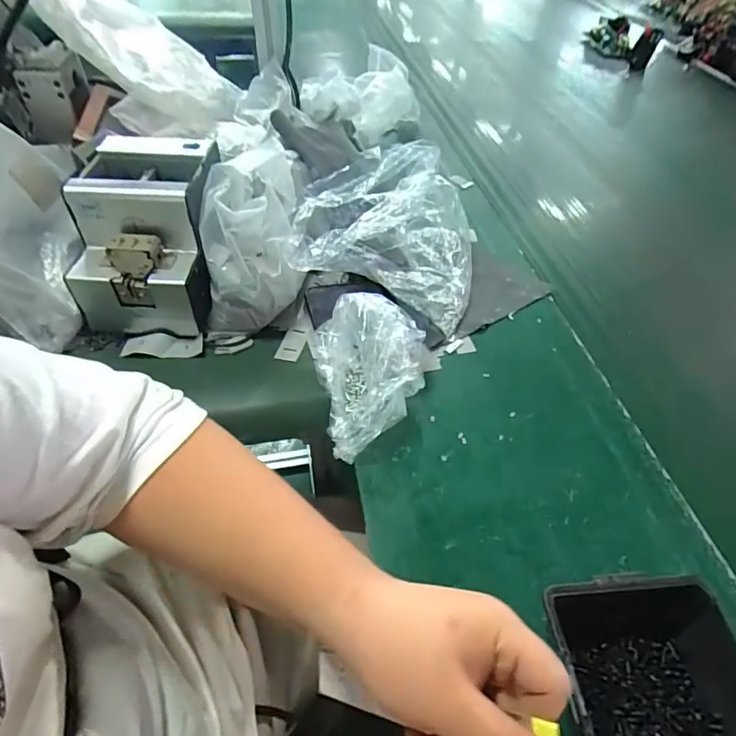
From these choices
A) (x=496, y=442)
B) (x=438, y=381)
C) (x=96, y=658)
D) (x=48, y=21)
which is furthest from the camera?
(x=48, y=21)

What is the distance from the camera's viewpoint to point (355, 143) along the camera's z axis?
0.860 meters

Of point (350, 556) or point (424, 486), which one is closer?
point (350, 556)

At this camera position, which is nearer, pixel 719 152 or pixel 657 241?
pixel 719 152

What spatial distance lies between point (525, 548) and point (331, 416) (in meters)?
0.212

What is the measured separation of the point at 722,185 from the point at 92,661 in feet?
4.517

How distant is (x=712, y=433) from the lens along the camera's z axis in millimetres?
819

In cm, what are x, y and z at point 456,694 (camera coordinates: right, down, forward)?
(4.2, 15.6, 24.2)

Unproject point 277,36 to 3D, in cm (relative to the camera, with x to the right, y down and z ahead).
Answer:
(-15.3, -56.1, 85.5)

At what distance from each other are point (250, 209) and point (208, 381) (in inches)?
7.22

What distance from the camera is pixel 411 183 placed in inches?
23.86

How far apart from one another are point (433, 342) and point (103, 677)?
0.422 meters

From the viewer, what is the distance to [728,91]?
1271 mm

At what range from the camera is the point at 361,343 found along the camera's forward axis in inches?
21.09

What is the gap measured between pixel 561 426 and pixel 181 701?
0.406 metres

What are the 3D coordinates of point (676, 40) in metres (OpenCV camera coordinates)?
(0.886, -0.941, 1.449)

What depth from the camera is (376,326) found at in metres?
0.521

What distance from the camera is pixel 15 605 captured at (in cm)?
25.3

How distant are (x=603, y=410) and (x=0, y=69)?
786 millimetres

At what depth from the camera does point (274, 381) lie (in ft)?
1.754

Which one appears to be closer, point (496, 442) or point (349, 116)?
point (496, 442)

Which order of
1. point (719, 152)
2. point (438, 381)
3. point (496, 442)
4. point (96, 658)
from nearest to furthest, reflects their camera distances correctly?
point (96, 658)
point (496, 442)
point (438, 381)
point (719, 152)

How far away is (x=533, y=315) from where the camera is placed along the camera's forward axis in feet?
2.036
